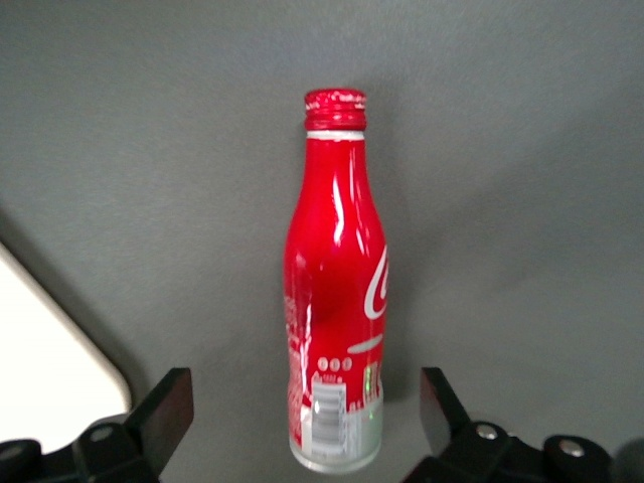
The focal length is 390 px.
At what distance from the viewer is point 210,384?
0.233 m

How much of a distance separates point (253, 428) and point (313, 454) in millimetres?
72

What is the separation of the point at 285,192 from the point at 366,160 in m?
0.046

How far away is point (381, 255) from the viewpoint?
16.9cm

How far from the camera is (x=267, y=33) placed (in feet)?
0.615

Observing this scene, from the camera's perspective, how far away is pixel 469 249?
0.690 feet

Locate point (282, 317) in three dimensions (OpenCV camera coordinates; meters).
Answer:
(-0.025, 0.043, 0.222)

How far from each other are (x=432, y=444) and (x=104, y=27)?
231 millimetres

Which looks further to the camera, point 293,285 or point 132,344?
point 132,344

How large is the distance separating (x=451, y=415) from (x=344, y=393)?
76mm

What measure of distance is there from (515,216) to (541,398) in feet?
0.374

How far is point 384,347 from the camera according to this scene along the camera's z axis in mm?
225

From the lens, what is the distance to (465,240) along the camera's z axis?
20.9 centimetres

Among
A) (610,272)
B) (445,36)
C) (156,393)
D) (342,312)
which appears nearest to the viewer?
(156,393)

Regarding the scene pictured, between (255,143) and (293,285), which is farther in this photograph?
(255,143)

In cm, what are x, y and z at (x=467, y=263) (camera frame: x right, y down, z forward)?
(7.7, 1.2, 21.2)

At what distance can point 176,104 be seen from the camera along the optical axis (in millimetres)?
196

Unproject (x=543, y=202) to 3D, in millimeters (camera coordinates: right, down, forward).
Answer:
(115, -21, 204)

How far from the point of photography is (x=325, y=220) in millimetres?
163

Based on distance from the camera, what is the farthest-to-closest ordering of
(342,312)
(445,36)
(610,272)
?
(610,272) > (445,36) > (342,312)

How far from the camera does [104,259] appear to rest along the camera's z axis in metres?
0.216

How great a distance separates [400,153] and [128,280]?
16.6cm
